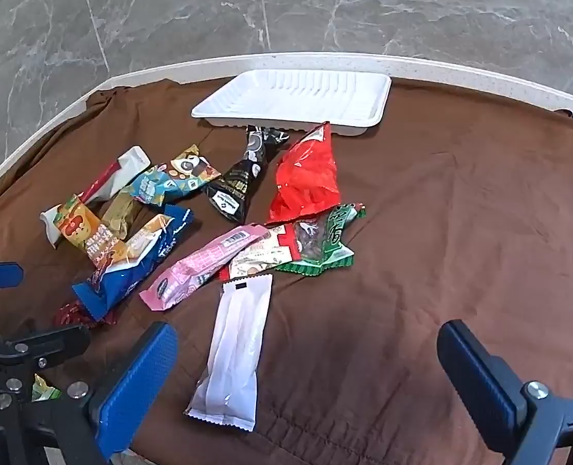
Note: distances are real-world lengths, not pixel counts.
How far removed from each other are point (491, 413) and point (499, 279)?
0.657 ft

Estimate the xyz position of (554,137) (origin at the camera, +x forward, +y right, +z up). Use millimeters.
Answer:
(338, 408, 147)

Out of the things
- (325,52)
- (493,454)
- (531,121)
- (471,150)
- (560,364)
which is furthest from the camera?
(325,52)

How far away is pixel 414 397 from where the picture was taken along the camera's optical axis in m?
0.172

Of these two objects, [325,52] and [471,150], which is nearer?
[471,150]

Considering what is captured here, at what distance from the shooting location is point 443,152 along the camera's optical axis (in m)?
0.340

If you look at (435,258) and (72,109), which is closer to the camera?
(435,258)

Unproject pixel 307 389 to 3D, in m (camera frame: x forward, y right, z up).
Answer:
(0.189, 0.013, -0.103)

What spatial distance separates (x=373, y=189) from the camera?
1.020ft

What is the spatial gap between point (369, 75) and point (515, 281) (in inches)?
15.97

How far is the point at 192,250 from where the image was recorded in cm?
28.6

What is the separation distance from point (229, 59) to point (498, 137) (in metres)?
0.500

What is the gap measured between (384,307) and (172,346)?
16.5 cm

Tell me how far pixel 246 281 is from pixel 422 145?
0.891ft

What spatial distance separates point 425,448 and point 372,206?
0.216 meters

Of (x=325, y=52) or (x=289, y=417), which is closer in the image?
(x=289, y=417)

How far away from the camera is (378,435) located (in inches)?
6.31

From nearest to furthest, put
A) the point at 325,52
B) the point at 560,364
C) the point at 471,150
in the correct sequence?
the point at 560,364
the point at 471,150
the point at 325,52

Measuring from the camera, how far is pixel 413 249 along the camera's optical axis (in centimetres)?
25.3

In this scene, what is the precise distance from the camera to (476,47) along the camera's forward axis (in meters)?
0.382

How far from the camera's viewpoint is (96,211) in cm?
35.2

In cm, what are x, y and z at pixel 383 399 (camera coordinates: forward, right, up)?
(17.6, 6.1, -10.8)

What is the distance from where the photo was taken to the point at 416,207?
0.286 m
